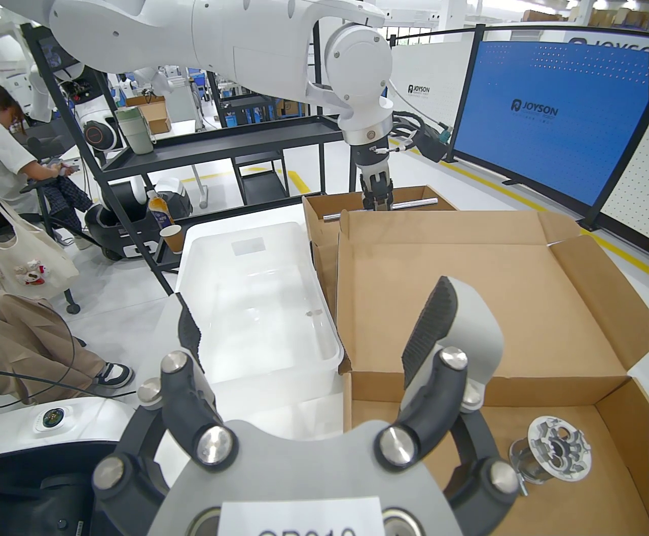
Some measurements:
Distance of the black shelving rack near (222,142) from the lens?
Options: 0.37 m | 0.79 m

0.79 m

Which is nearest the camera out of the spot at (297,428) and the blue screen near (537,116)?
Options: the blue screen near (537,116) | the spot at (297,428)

the spot at (297,428)

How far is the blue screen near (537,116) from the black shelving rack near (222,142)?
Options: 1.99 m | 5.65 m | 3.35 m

1.99 m

